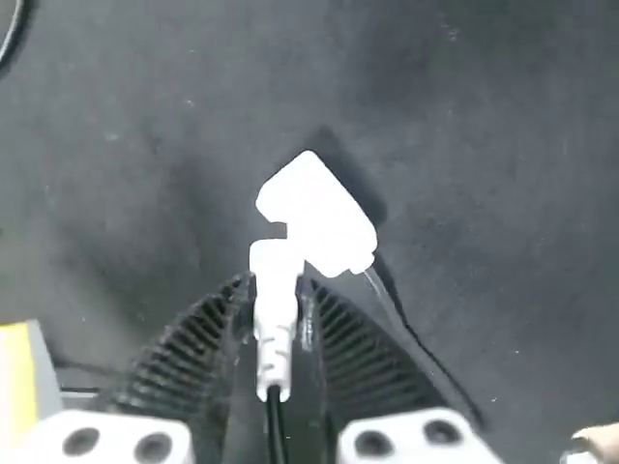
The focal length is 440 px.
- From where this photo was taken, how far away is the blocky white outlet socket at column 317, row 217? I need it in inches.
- ~7.3 in
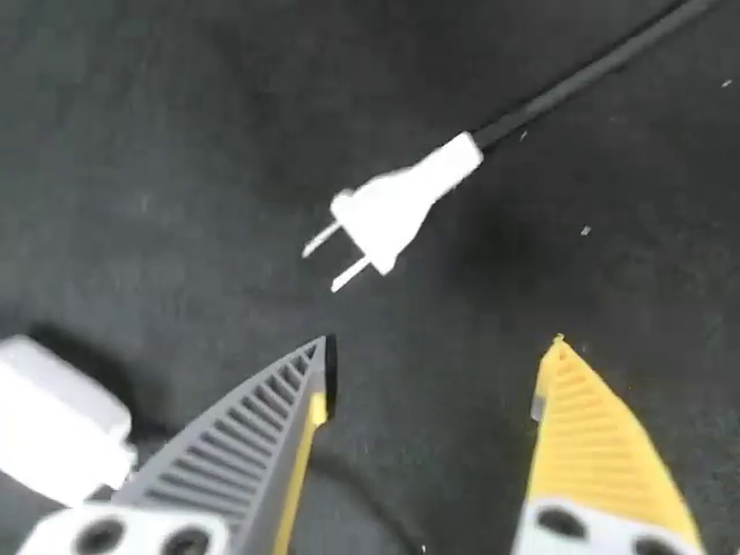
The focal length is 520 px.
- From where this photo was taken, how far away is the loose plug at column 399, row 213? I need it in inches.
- ~5.1 in
